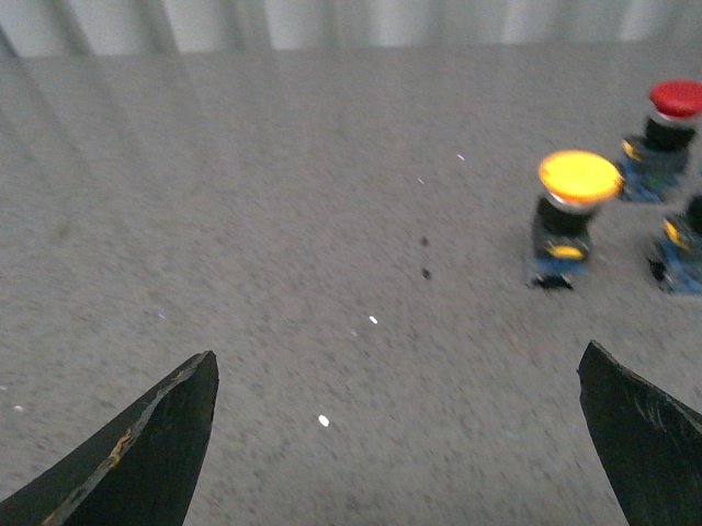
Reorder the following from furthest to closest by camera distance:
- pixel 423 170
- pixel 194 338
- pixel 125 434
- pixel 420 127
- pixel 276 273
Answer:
pixel 420 127 > pixel 423 170 > pixel 276 273 > pixel 194 338 > pixel 125 434

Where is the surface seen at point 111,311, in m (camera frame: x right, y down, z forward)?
(-0.157, 0.028, 0.285)

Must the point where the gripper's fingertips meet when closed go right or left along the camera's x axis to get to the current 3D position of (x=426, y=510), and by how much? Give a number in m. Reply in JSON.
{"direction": "right", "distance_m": 0.023}

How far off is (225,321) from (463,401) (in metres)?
0.147

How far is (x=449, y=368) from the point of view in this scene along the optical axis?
0.763ft

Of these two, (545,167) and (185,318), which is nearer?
(545,167)

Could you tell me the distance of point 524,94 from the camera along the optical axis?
46.3 cm

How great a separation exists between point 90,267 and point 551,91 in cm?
47.0

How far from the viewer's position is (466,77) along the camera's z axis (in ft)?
1.673

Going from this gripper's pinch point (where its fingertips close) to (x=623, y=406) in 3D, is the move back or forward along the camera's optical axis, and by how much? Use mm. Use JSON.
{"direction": "back", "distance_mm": 17}

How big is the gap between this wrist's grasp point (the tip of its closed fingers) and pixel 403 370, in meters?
0.138

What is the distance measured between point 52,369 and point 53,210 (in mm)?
184

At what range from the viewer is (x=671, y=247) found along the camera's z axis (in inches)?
9.91

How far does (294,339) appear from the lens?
0.839 feet

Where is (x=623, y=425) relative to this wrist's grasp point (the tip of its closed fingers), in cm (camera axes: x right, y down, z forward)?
(4.4, 0.9, -1.7)

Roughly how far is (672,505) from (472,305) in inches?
7.46

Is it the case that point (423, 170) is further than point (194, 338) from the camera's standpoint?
Yes

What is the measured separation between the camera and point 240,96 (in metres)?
0.525

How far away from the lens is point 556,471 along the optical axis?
19.1 centimetres

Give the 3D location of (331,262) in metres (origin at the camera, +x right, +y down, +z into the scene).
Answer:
(-0.013, -0.005, 0.299)

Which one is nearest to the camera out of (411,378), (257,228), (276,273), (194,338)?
(411,378)

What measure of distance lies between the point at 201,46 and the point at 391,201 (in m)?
0.482

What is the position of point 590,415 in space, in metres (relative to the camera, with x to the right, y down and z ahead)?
(0.052, 0.032, 0.095)

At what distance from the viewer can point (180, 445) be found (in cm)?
8.2

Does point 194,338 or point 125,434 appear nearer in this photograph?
point 125,434

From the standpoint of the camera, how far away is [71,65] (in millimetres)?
675

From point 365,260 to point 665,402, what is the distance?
0.226 m
